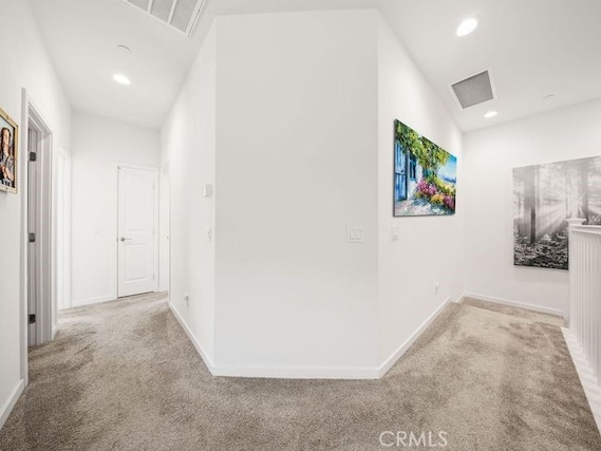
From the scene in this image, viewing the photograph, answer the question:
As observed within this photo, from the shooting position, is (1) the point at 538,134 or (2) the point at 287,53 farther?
(1) the point at 538,134

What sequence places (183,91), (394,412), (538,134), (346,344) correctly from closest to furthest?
1. (394,412)
2. (346,344)
3. (183,91)
4. (538,134)

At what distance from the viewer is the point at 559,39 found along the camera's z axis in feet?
6.76

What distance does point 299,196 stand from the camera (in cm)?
188

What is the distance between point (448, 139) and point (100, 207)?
508cm

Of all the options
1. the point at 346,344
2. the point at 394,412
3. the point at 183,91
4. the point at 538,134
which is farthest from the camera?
the point at 538,134

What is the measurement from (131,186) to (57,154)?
1.13m

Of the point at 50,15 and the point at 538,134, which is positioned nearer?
the point at 50,15

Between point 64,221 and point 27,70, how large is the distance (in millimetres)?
2206

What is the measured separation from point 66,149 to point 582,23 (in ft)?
18.0

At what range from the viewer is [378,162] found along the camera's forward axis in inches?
73.9

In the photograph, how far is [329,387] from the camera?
177cm

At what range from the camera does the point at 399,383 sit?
1802 millimetres

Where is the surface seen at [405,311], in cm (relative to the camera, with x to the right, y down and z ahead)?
(97, 79, 228)

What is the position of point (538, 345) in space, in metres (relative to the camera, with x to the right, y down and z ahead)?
(2.29, 1.15, 2.34)

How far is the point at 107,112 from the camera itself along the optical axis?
367 centimetres

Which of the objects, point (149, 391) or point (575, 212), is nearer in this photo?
point (149, 391)

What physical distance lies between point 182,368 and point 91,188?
3184 mm

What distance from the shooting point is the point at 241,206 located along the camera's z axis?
1899mm

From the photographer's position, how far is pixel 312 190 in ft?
6.14

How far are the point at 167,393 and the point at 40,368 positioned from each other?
1.22 meters

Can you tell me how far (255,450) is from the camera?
4.25 ft

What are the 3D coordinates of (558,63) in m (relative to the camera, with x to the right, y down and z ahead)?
(2.50, -1.57, 2.36)
